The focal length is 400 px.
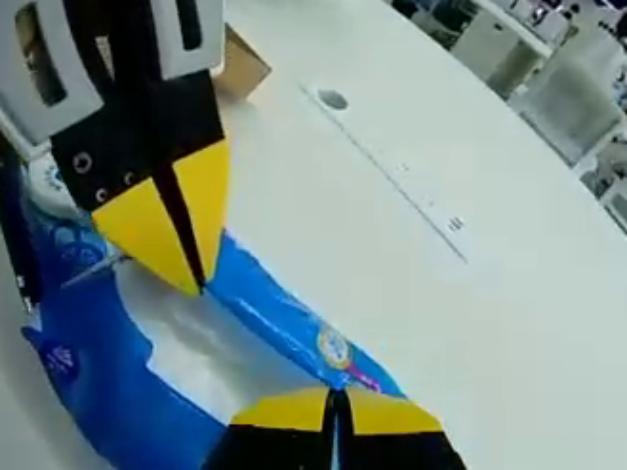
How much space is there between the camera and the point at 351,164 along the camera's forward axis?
0.411 metres

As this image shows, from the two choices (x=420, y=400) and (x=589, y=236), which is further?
(x=589, y=236)

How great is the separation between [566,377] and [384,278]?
0.794 ft

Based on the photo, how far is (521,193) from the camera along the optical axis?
0.566m

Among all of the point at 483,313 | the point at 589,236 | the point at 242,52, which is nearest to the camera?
the point at 242,52

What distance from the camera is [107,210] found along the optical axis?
3.72 inches

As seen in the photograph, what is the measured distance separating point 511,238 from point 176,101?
466 millimetres

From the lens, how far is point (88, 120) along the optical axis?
0.084m

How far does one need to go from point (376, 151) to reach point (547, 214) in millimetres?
333

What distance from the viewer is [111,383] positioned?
0.376ft

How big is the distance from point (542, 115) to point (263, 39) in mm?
1710

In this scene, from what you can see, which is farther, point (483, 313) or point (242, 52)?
point (483, 313)

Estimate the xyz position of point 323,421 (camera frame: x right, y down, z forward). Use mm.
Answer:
(2, 45, 89)

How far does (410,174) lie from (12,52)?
0.428 meters

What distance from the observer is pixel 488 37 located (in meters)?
2.572

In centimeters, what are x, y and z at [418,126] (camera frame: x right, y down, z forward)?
(14.7, -15.2, 53.7)

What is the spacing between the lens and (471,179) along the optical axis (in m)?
0.513

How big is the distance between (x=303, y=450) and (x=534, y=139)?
0.899m

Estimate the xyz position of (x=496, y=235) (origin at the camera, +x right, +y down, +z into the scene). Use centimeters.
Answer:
(22.2, 0.3, 45.5)

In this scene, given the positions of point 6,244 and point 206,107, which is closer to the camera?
point 206,107

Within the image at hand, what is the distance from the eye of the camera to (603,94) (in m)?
1.418

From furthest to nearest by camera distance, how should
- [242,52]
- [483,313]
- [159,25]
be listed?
[483,313]
[242,52]
[159,25]

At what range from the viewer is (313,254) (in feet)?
1.037
